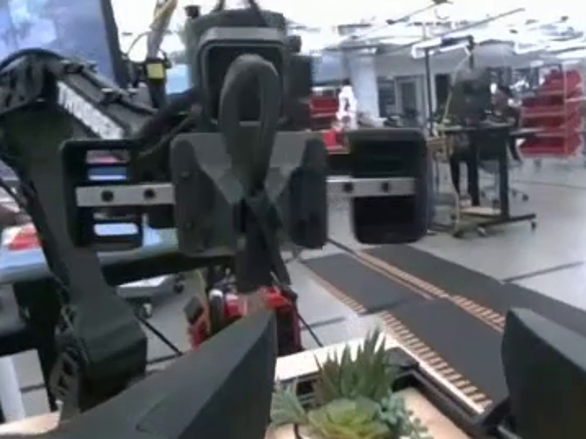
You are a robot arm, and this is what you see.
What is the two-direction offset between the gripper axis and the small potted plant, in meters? 0.002m left and 0.277m down
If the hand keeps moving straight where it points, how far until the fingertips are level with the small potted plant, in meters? 0.309m
